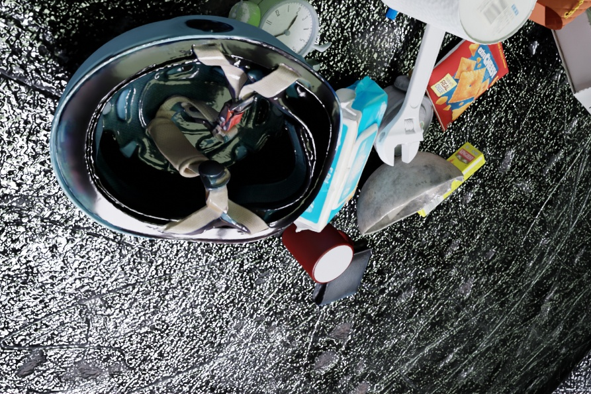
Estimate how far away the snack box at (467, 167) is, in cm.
103.8
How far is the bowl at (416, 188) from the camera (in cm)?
91.9
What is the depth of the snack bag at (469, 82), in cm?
91.2
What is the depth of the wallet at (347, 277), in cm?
102.5
